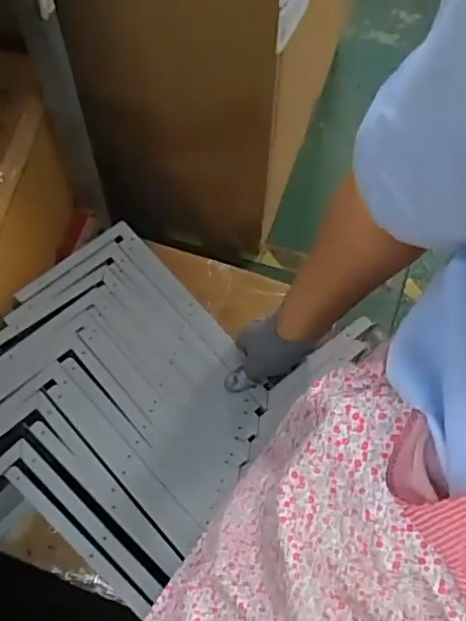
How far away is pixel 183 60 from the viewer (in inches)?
30.58

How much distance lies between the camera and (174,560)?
0.539m

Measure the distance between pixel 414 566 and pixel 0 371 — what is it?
0.463 meters

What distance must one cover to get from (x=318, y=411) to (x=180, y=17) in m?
0.533

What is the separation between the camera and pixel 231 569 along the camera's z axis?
382 mm

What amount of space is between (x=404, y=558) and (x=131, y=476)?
0.321 m

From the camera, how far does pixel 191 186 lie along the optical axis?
38.97 inches

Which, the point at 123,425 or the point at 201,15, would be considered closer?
the point at 123,425

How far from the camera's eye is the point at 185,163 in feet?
3.090

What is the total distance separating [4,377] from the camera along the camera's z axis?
24.05 inches

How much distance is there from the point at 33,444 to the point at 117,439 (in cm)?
8.7

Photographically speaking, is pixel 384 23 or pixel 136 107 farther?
pixel 384 23

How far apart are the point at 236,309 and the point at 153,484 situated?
0.335 metres

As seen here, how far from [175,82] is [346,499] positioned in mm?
629

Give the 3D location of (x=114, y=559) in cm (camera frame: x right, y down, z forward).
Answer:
(-11.5, 24.3, 53.8)

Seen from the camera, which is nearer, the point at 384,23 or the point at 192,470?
the point at 192,470

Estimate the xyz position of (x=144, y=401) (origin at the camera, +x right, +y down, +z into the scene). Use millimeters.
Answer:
(-95, 99, 610)

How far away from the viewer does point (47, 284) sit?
660 mm

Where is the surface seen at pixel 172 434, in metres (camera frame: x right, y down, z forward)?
(-0.064, 0.131, 0.597)

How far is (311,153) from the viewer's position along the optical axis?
1.318m

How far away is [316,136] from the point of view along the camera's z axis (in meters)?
1.311

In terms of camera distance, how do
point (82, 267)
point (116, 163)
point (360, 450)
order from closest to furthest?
point (360, 450), point (82, 267), point (116, 163)

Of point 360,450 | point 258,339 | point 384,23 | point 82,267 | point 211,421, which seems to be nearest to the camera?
point 360,450
